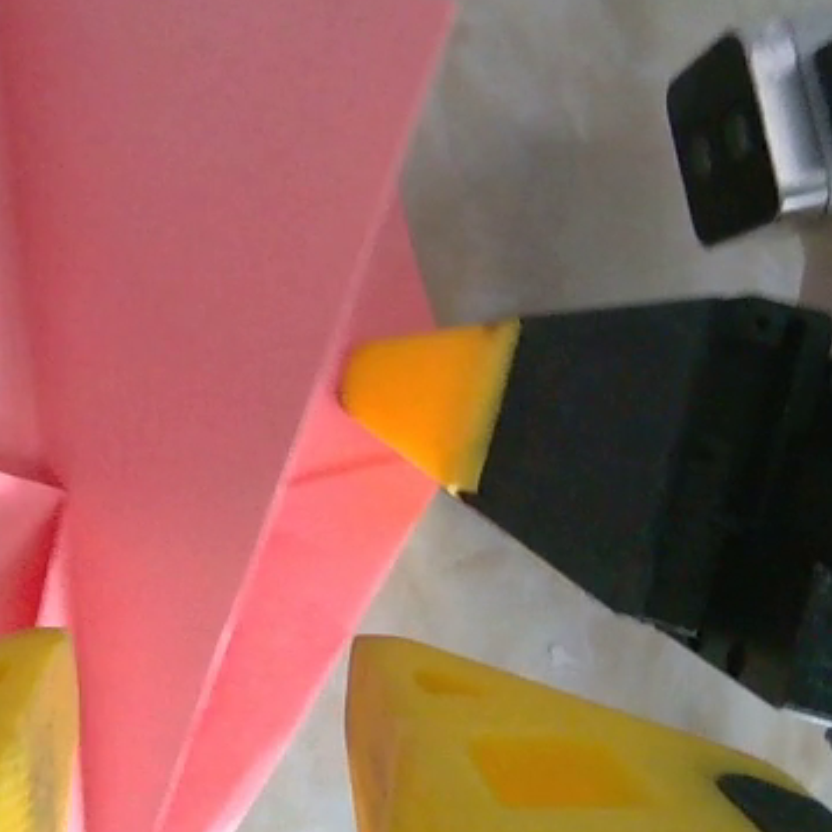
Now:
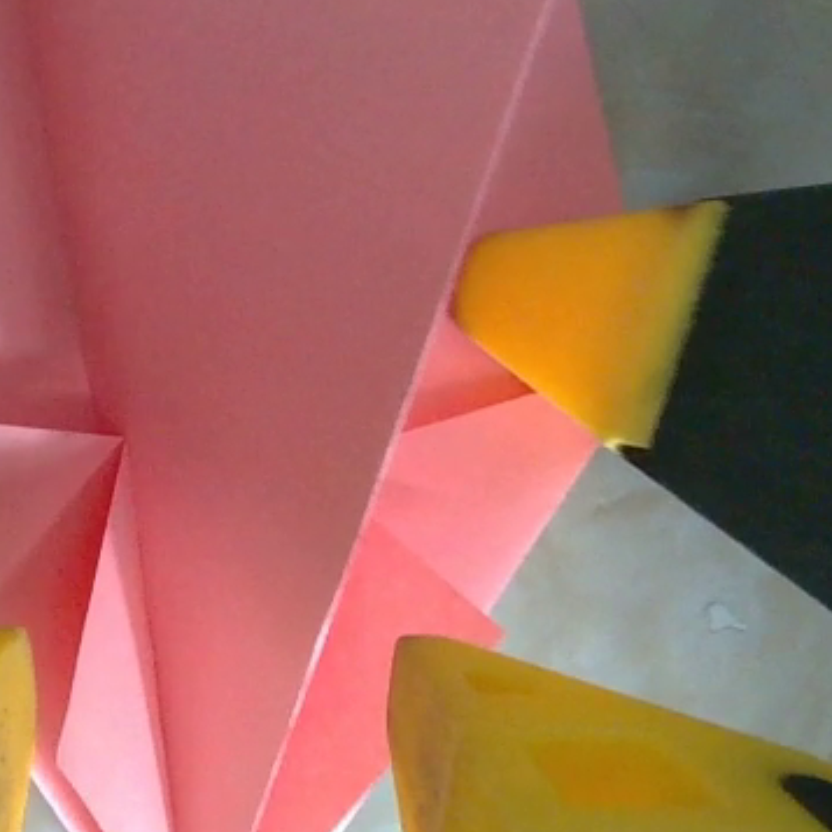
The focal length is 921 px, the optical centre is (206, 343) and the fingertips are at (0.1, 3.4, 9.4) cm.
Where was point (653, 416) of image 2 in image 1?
[478, 469]
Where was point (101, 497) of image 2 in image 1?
[46, 538]
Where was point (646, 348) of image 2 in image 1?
[472, 422]
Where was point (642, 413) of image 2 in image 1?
[471, 468]
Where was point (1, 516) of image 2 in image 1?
out of view
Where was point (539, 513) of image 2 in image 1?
[382, 564]
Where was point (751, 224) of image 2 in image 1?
[542, 336]
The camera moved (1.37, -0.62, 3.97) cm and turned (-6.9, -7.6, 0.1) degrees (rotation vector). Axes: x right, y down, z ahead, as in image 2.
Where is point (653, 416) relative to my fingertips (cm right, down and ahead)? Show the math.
Match in image 1: (478, 469)
Lens distortion: small
With the camera's turn undone = (478, 469) rotated by (6.9, 7.6, -0.1) degrees = (614, 360)
Parallax in y = 360 - 416 = -56 px
Pixels from centre = 360 - 343 = 17 px
Depth = (focal length · move down - pixels from centre · move ahead) / parallax = (921 · (-0.62) - 17 · 3.97) / (-56) = (-571.02 - 67.49) / (-56) = -638.51 / (-56) = 11.4 cm
Right of the camera = (x - centre x) · depth / focal length = (653 - 206) · 11.4 / 921 = 5.5 cm
Down from the camera = (y - centre y) · depth / focal length = (416 - 343) · 11.4 / 921 = 0.9 cm
From the fingertips = (right, down, depth) - fingertips = (5.5, 0.9, 11.4) - (0.1, 3.4, 9.4) = (5.4, -2.5, 2.0) cm
Would the fingertips close on that exact spot? no
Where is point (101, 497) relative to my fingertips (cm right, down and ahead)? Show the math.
Match in image 1: (46, 538)
Lens distortion: small
With the camera's turn undone = (46, 538) rotated by (6.9, 7.6, -0.1) degrees = (172, 423)
Parallax in y = 423 - 497 = -74 px
Pixels from centre = 423 - 343 = 80 px
Depth = (focal length · move down - pixels from centre · move ahead) / parallax = (921 · (-0.62) - 80 · 3.97) / (-74) = (-571.02 - 317.6) / (-74) = -888.62 / (-74) = 12.0 cm
Right of the camera = (x - centre x) · depth / focal length = (101 - 206) · 12.0 / 921 = -1.4 cm
Down from the camera = (y - centre y) · depth / focal length = (497 - 343) · 12.0 / 921 = 2.0 cm
From the fingertips = (right, down, depth) - fingertips = (-1.4, 2.0, 12.0) - (0.1, 3.4, 9.4) = (-1.5, -1.4, 2.6) cm
Would the fingertips close on that exact spot? no
